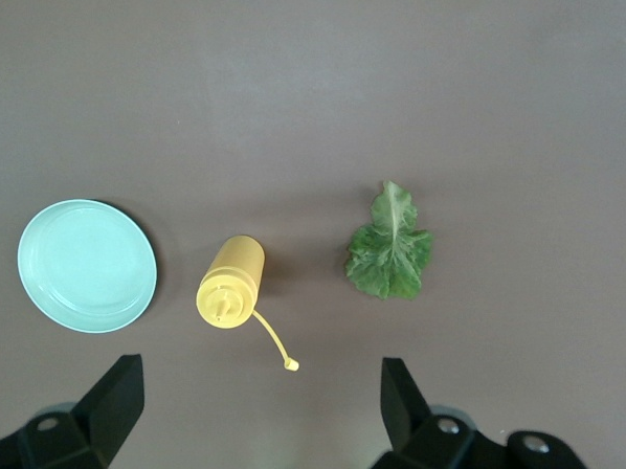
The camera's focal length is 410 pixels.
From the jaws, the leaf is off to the right as seen in the photo.
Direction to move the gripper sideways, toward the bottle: left.
